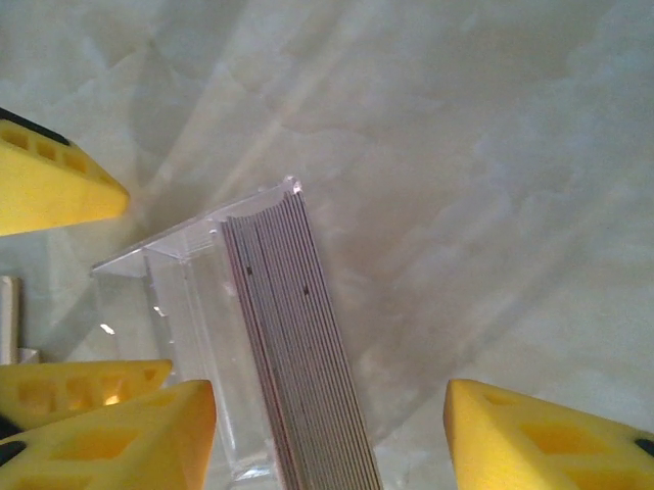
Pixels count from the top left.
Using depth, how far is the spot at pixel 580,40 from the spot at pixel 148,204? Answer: 202 mm
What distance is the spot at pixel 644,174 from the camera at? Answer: 141 mm
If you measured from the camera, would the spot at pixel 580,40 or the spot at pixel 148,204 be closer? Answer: the spot at pixel 580,40
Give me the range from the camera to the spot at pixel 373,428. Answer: 167 mm
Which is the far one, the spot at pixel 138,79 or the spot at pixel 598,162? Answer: the spot at pixel 138,79
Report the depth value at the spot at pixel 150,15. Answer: 207 mm
